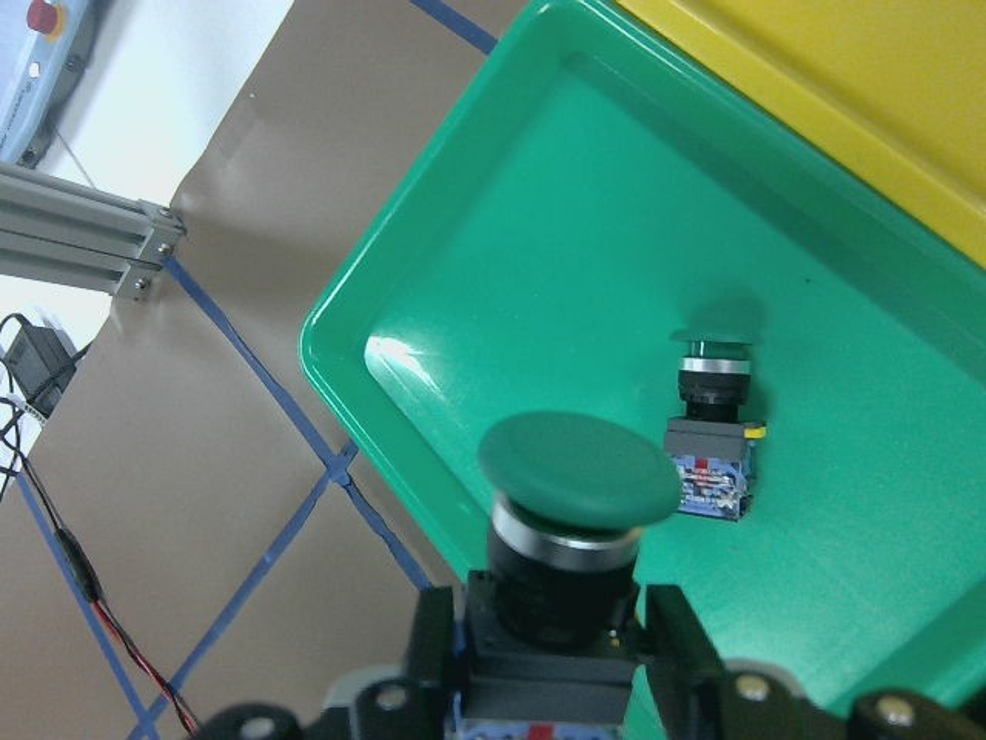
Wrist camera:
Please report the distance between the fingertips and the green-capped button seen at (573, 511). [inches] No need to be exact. Roughly 2 in.
